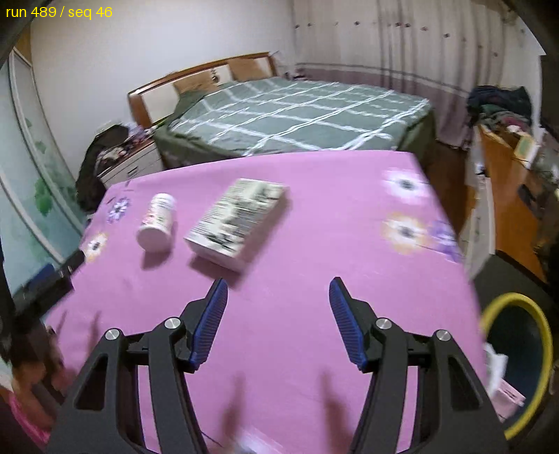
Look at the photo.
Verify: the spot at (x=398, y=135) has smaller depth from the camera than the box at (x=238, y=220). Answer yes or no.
no
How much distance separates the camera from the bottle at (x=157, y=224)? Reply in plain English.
It's about 0.238 m away.
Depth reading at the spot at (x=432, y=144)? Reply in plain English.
Its depth is about 1.514 m.
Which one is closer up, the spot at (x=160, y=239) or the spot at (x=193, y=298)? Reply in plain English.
The spot at (x=193, y=298).
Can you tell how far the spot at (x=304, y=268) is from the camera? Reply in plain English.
Approximately 0.213 m.
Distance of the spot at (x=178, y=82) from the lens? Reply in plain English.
1.653 m.
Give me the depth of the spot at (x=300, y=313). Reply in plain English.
Its depth is about 0.180 m.
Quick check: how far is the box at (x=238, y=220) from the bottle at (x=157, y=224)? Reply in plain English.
About 0.107 m apart.
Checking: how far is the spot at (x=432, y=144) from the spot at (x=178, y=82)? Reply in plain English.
Just about 2.578 m.
